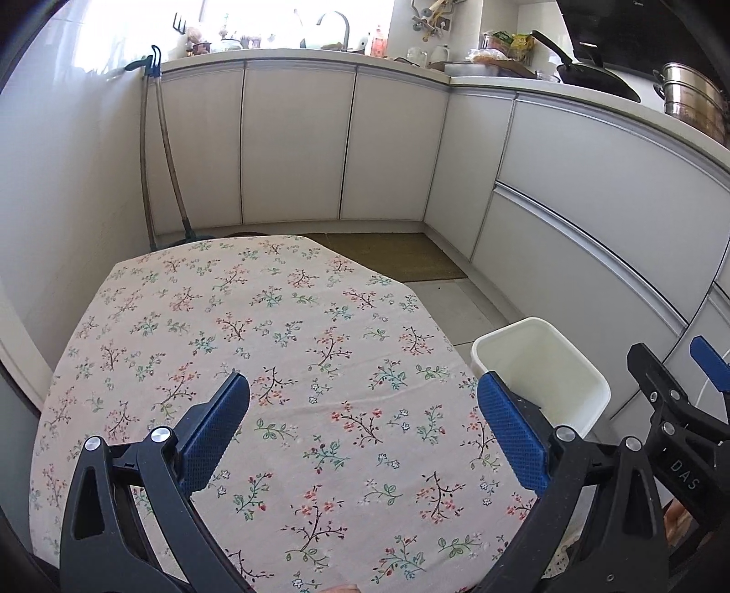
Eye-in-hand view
> Next, the distance between pixel (384, 413) and pixel (552, 404). Measure in millimetres.
The distance of pixel (384, 413) from pixel (552, 404) is about 397 mm.
> Where along the depth axis is pixel (397, 84), counting from the camera in millimetres?
Seen from the camera, pixel (397, 84) lies at a depth of 849 mm.
> How far are pixel (541, 381) and pixel (151, 375) from each other in millimetres?
Taking depth into account, pixel (541, 381) and pixel (151, 375) are 659 mm apart.
> Of the two, pixel (552, 404) and pixel (384, 413), which one is farther back?
Of pixel (552, 404) and pixel (384, 413), the more remote from the camera is pixel (552, 404).
